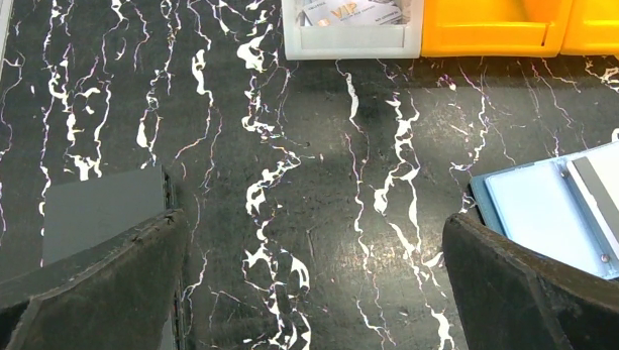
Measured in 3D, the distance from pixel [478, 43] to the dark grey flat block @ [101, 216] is 34.9 centimeters.
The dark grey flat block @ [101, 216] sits 35.4 centimeters from the camera.
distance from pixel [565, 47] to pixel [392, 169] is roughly 18.6 centimeters
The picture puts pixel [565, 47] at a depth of 37.1 centimeters.
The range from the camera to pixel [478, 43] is 37.6 centimeters.
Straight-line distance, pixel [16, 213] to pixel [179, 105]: 17.0 centimeters.
